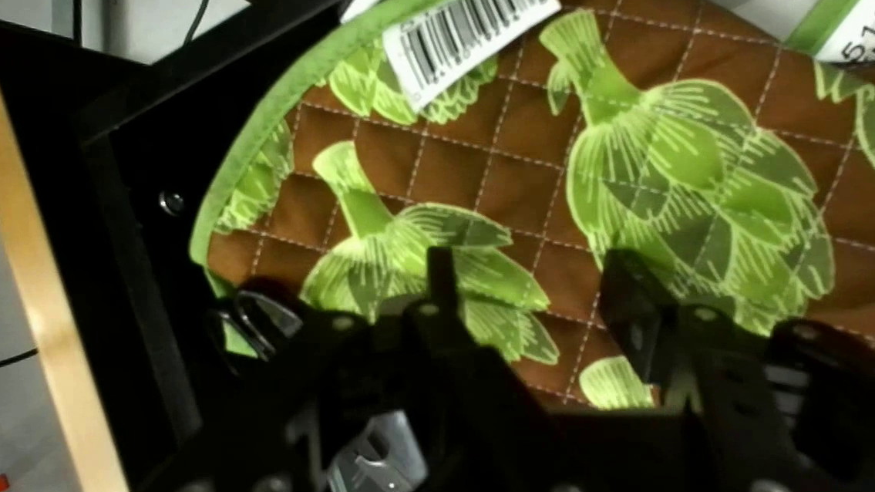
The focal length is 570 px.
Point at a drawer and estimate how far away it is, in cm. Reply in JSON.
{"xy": [35, 272], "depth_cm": 17.7}
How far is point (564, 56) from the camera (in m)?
0.16
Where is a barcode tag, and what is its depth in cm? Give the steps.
Position in the image: (469, 33)
Edge pixels: (449, 2), (489, 57)
Apparent size = √((489 − 449)² + (57 − 2)²) = 68 px
True size ≈ 2.0 cm
Distance from the camera = focal length × true size / apparent size = 570 × 2.0 / 68 = 16.8 cm
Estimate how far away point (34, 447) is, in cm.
133.9
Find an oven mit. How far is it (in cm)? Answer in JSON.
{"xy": [524, 180], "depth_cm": 16.7}
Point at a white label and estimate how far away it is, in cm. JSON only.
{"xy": [873, 22], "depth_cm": 15.1}
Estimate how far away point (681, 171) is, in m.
0.15
